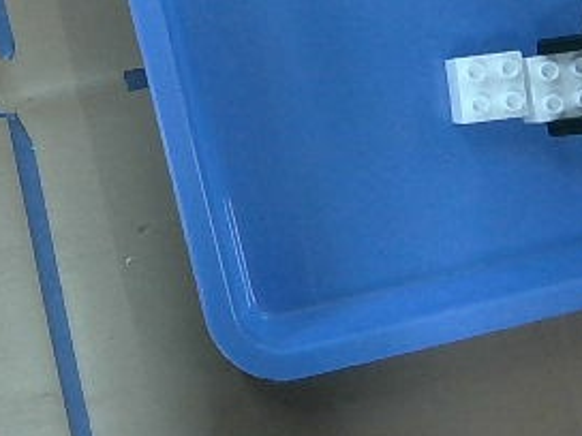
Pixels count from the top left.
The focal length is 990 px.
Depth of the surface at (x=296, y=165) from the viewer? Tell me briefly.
The surface at (x=296, y=165) is at a depth of 498 mm.
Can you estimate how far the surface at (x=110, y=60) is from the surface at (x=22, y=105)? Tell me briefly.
As the crow flies, the surface at (x=22, y=105) to the surface at (x=110, y=60) is 49 mm.
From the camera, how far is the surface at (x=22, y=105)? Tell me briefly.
The surface at (x=22, y=105) appears at a camera distance of 482 mm.
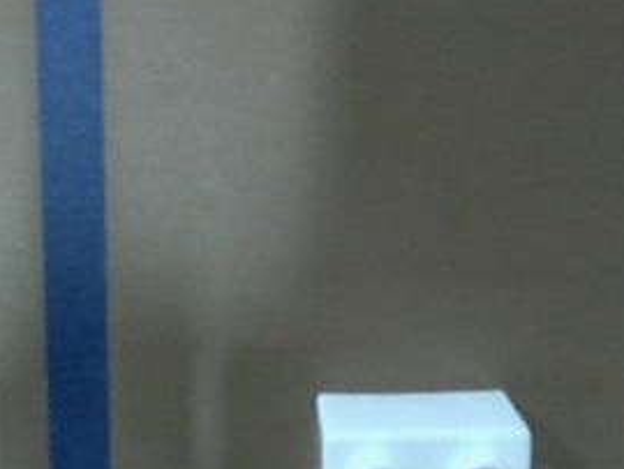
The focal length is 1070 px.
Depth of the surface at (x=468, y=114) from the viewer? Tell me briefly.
The surface at (x=468, y=114) is at a depth of 171 mm.
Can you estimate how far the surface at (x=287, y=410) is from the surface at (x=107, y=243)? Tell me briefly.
As the crow flies, the surface at (x=107, y=243) to the surface at (x=287, y=410) is 40 mm.
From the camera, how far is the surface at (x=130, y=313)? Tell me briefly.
The surface at (x=130, y=313) appears at a camera distance of 174 mm.
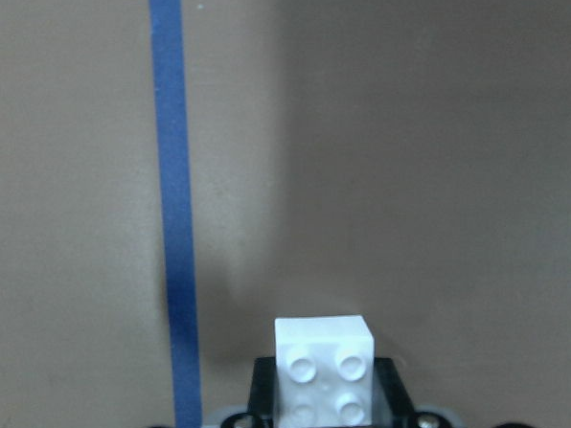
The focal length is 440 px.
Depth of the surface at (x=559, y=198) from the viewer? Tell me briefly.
The surface at (x=559, y=198) is at a depth of 165 mm.
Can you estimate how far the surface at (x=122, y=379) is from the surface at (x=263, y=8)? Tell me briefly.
As the crow flies, the surface at (x=263, y=8) to the surface at (x=122, y=379) is 145 mm.
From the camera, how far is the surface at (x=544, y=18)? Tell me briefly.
The surface at (x=544, y=18) appears at a camera distance of 155 mm.
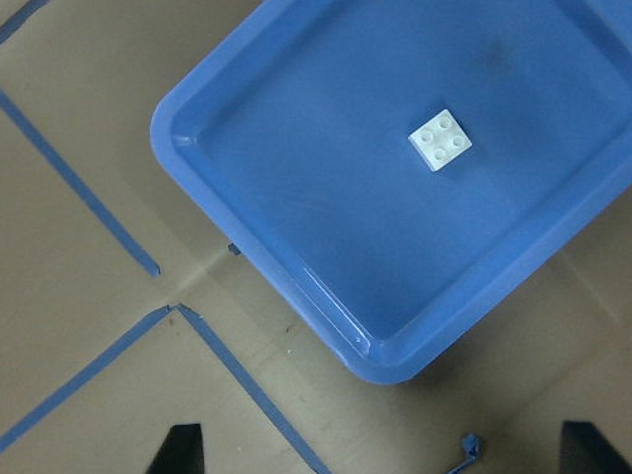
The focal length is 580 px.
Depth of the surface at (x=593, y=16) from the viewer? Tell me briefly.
The surface at (x=593, y=16) is at a depth of 425 mm.
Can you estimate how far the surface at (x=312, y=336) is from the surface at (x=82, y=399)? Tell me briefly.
As the crow flies, the surface at (x=82, y=399) to the surface at (x=312, y=336) is 190 mm.
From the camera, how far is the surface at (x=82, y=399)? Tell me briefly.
The surface at (x=82, y=399) appears at a camera distance of 474 mm.
